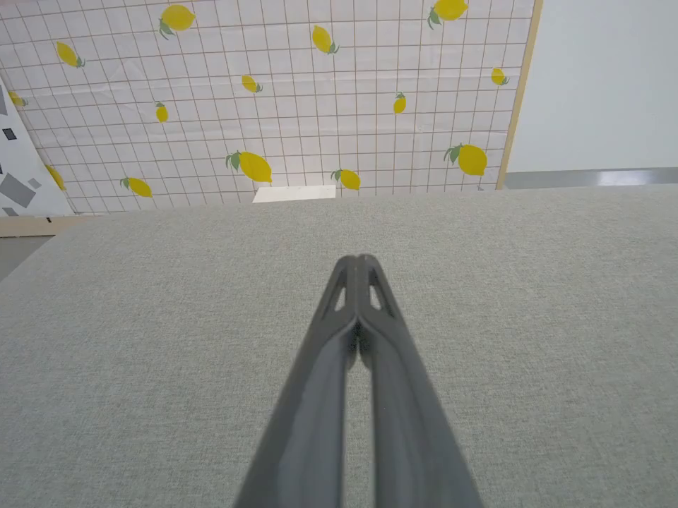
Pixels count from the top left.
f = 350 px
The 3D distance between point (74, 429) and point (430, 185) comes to 0.927 meters.
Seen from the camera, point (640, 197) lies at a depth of 0.428 meters.
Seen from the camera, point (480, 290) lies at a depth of 0.305 meters.
